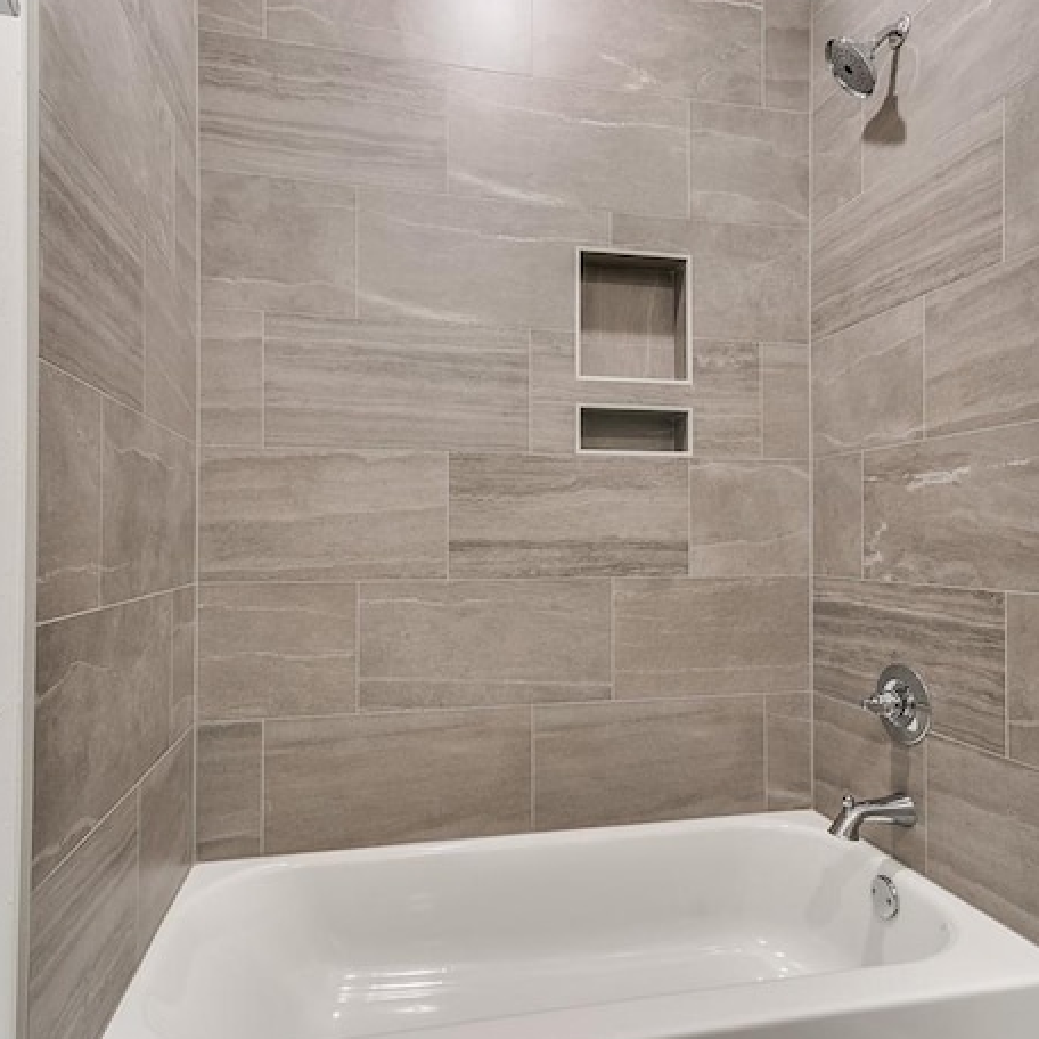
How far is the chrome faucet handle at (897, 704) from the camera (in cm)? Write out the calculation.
Edges: (878, 676), (928, 733)
Real size ≈ 15.8 cm
Size in the image = √((928 − 878)² + (733 − 676)²) = 76 px
Focal length ≈ 810 px
Depth = focal length × real size ÷ size in the image = 810 × 15.8 ÷ 76 = 168.4 cm
